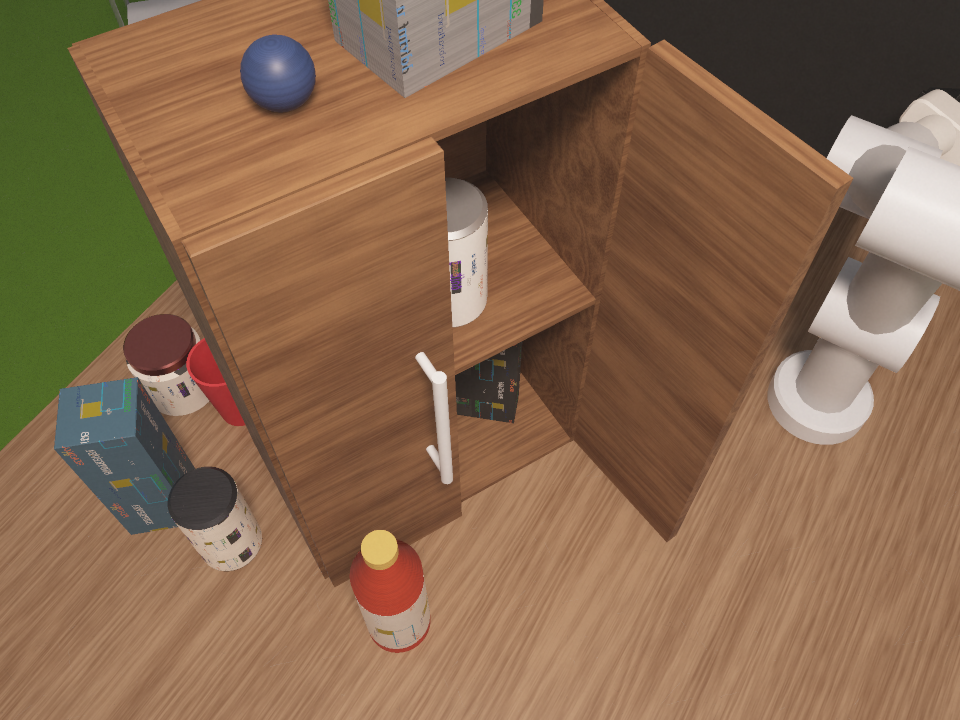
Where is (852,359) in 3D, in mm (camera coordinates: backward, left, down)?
(-890, -383, -1)

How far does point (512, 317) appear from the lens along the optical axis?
0.760 m

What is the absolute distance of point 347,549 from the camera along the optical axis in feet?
2.777

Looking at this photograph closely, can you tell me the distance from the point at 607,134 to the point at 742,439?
19.47 inches

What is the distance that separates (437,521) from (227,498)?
0.220 meters

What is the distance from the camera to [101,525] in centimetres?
94.3

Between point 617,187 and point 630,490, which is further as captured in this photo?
point 630,490

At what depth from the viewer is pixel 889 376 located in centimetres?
104.5

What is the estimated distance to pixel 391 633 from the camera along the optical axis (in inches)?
31.89

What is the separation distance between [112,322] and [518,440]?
1246 millimetres

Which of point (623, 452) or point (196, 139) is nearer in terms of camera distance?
point (196, 139)

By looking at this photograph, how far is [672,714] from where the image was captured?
0.835 m

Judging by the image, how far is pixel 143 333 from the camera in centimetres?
95.9

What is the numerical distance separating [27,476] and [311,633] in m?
0.381

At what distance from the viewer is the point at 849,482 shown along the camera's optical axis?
96.9 cm

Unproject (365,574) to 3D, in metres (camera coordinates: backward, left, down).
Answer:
(-0.734, 0.097, 0.182)

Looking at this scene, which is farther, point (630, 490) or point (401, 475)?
point (630, 490)
